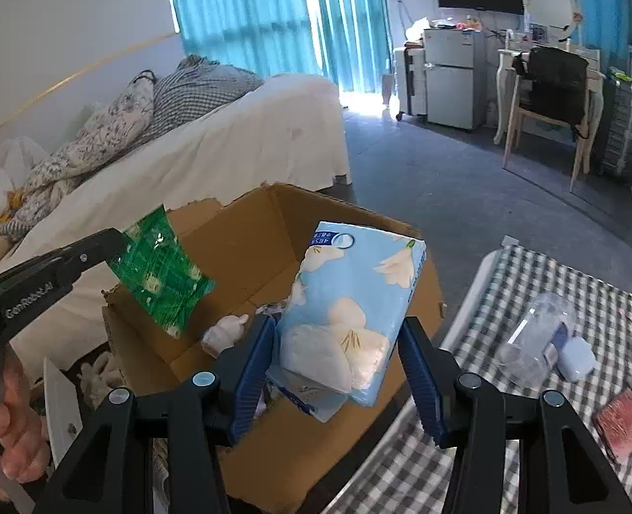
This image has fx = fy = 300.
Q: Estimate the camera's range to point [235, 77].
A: Approx. 1292 millimetres
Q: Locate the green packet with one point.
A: [159, 275]
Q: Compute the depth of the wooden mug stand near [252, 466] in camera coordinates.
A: Not in the image
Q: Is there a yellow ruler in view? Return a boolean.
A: False
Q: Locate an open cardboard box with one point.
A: [289, 219]
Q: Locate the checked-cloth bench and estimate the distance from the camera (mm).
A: [511, 467], 176 millimetres
